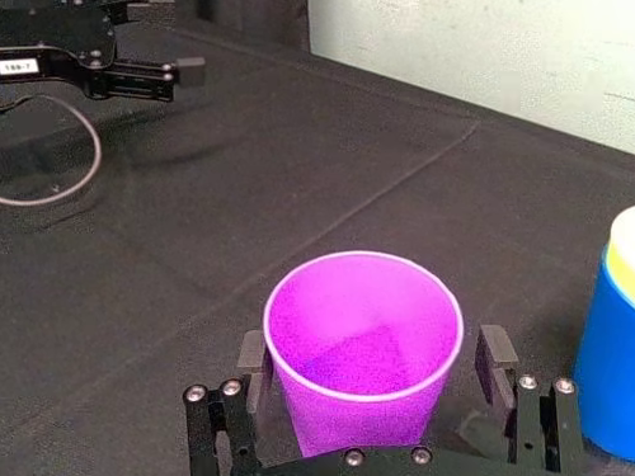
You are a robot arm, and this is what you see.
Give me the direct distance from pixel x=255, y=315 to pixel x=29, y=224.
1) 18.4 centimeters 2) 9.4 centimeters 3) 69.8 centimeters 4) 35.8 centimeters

1) 18.4 centimeters

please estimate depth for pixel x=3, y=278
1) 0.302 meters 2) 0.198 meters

1) 0.302 meters

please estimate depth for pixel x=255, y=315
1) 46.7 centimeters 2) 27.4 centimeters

2) 27.4 centimeters

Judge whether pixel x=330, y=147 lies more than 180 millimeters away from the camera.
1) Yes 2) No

1) Yes

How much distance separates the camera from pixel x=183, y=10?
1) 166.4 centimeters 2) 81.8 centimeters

2) 81.8 centimeters

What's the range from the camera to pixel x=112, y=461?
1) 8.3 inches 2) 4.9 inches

1) 8.3 inches

